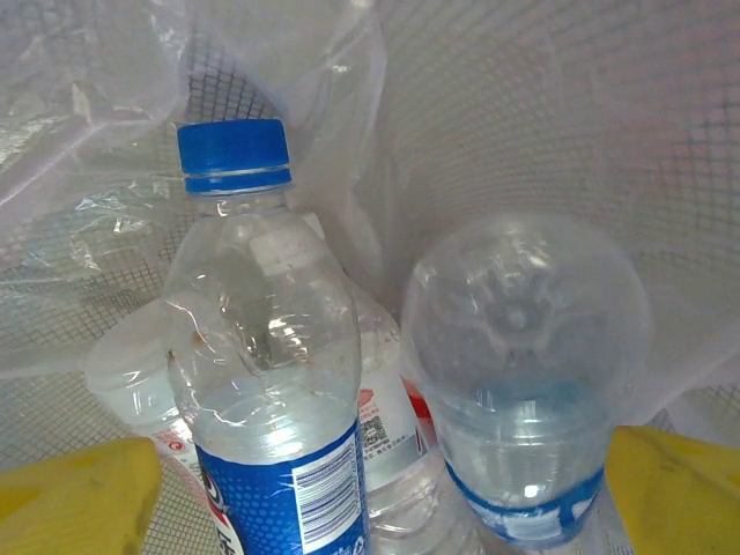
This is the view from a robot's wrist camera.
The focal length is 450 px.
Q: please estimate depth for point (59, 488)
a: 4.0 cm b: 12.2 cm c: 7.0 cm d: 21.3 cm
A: c
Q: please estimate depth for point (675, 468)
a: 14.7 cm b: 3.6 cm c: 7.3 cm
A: c
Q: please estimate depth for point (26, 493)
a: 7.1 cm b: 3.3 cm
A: a
